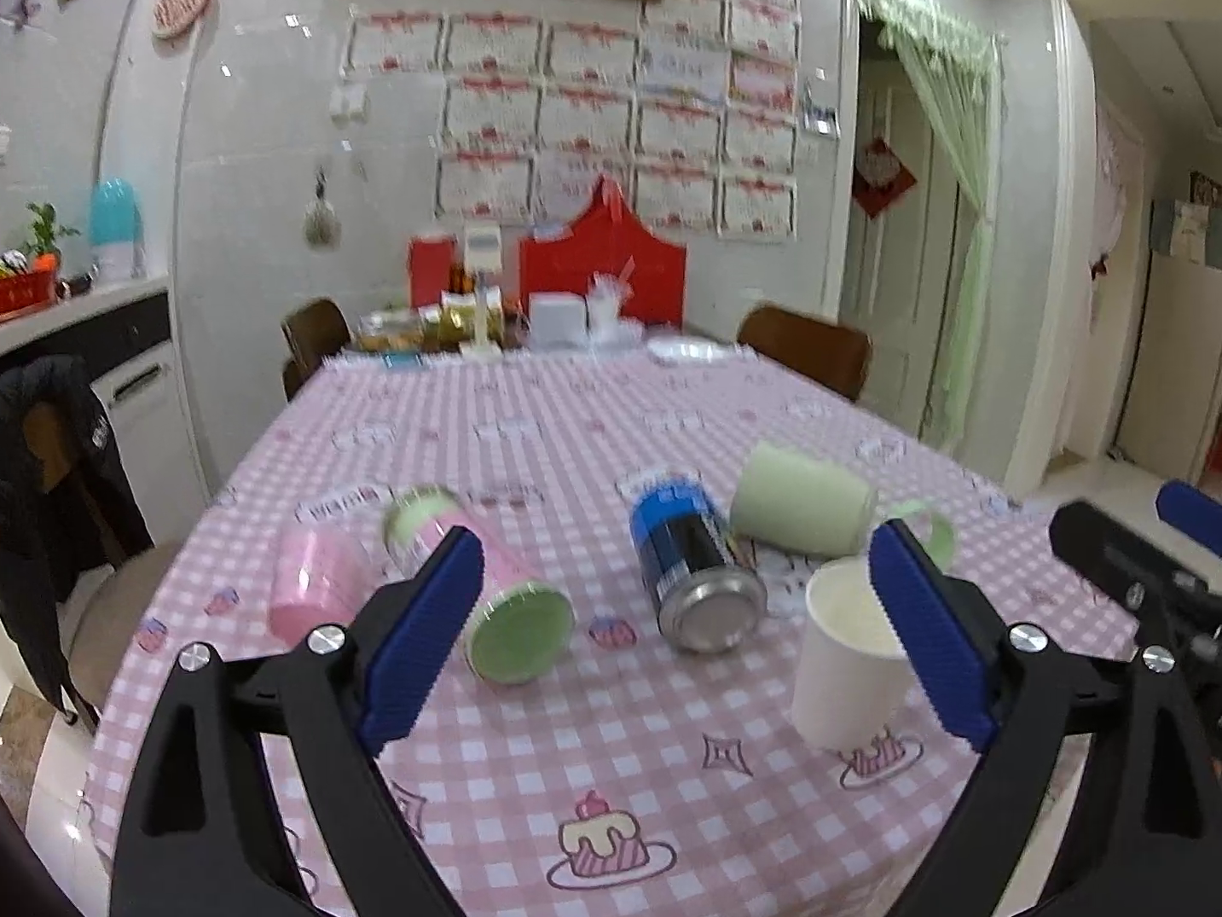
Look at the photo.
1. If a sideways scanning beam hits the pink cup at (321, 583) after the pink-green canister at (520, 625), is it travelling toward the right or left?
left
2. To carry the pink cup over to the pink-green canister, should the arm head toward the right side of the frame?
yes
